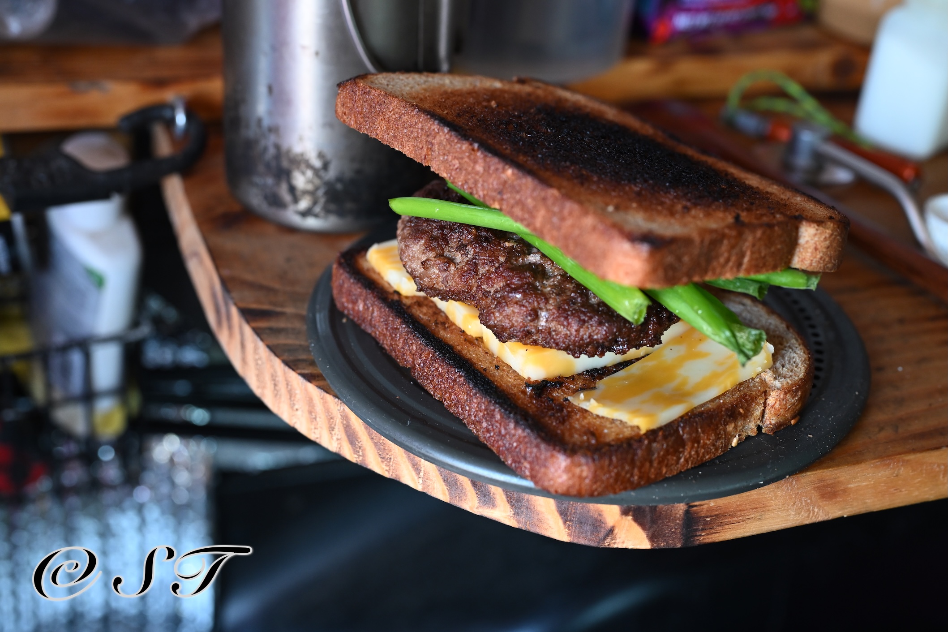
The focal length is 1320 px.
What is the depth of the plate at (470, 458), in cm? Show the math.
Edge pixels: (314, 360), (870, 381)
Actual size ≈ 17.7 cm
Size in pixels = √((870 - 314)² + (381 - 360)²) = 556 px
Distance = focal length × actual size / size in pixels = 1320 × 17.7 / 556 = 42.0 cm
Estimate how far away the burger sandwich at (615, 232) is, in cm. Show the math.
Edge pixels: (332, 268), (836, 268)
Actual size ≈ 14.9 cm
Size in pixels = 836 - 332 = 504 px
Distance = focal length × actual size / size in pixels = 1320 × 14.9 / 504 = 39.0 cm
